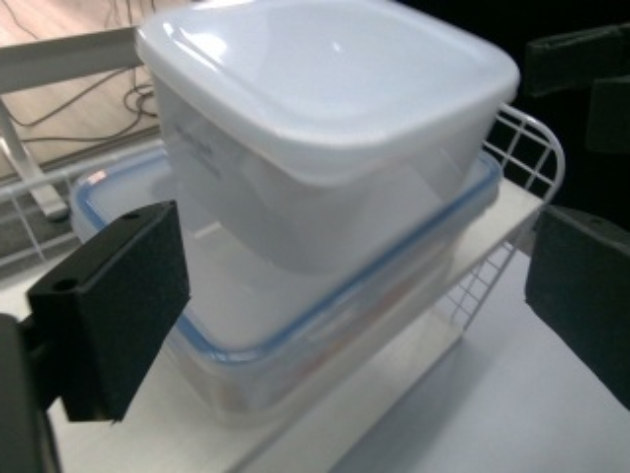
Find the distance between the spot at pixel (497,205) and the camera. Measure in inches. Roughly 12.6 inches
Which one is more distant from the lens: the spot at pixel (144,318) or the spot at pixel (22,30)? The spot at pixel (22,30)
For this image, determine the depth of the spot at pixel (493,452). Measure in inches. Roughly 15.3 inches
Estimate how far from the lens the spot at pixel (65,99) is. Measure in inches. Roughly 73.6 inches
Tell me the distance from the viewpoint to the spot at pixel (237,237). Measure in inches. Roughly 6.8 inches
